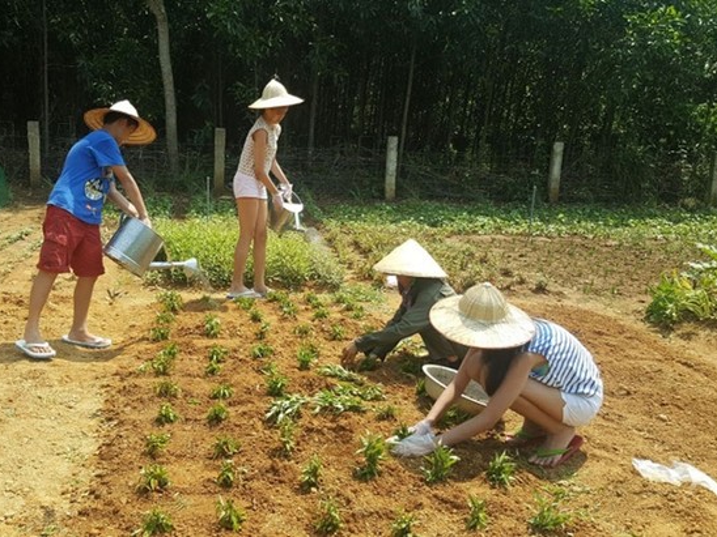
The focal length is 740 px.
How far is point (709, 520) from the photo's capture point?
10.8 feet

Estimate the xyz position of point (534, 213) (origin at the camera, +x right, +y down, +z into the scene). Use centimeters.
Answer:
(280, -88, 1203)

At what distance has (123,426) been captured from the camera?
3762mm

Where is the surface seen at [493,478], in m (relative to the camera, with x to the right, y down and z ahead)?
(0.60, 0.94, 3.35)

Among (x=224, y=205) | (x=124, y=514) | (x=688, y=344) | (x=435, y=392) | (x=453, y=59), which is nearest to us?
(x=124, y=514)

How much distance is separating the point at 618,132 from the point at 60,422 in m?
13.0

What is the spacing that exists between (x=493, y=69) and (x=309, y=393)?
11266 mm

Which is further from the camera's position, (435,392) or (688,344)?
(688,344)

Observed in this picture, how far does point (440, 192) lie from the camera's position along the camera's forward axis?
13.3 meters

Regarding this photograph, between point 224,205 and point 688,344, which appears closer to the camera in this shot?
point 688,344

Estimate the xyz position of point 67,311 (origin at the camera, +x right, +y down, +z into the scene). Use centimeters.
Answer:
(-223, 33, 557)

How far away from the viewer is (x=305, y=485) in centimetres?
321

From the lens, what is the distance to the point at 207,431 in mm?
3691

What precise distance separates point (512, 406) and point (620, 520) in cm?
71

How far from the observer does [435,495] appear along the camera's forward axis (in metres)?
3.20

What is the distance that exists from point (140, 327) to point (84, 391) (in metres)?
1.23

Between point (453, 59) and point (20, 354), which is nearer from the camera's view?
point (20, 354)

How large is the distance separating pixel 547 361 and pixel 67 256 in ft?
9.53

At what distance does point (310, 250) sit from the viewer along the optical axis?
7449 millimetres

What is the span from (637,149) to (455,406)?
11.5 metres

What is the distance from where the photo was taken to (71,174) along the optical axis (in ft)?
14.8

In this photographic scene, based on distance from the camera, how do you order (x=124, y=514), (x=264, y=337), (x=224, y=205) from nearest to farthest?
(x=124, y=514) < (x=264, y=337) < (x=224, y=205)

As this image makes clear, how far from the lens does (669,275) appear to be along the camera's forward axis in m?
8.16
